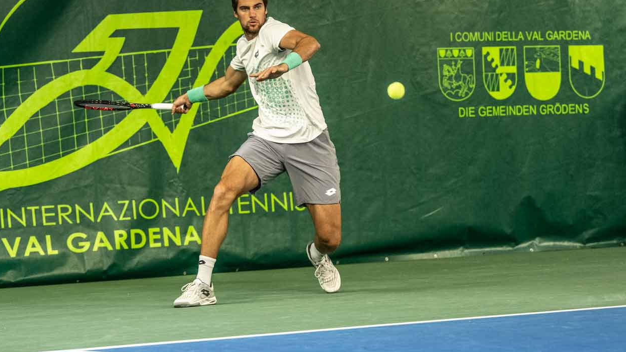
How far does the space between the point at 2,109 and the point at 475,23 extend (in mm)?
3833

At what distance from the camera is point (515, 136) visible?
17298 millimetres

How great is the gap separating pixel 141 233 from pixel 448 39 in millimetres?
2863

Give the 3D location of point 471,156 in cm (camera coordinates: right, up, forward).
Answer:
(115, 14, 1707)

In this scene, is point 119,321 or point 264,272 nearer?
point 119,321

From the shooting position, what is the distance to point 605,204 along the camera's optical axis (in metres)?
17.7

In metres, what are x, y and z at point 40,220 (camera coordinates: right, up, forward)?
(-1.78, -0.29, 15.33)

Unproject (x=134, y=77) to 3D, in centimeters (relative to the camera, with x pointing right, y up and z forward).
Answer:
(-119, 66, 1565)

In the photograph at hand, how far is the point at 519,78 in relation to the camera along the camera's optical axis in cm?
1737

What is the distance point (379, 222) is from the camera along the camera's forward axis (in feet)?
54.7

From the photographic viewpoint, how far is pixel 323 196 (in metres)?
12.4

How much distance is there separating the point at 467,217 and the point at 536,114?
993 mm

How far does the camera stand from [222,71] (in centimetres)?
1598

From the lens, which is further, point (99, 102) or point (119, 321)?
point (99, 102)

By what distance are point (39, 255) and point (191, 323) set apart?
5.05 metres

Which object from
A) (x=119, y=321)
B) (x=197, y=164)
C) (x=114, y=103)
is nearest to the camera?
(x=119, y=321)

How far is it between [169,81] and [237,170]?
12.6 ft

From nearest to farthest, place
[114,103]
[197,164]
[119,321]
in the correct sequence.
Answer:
[119,321] < [114,103] < [197,164]

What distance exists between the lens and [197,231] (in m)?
15.9

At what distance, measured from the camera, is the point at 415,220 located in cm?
1684

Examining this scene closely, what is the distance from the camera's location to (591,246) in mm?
17651

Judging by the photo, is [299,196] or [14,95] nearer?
[299,196]

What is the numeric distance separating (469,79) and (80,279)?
3.41 meters
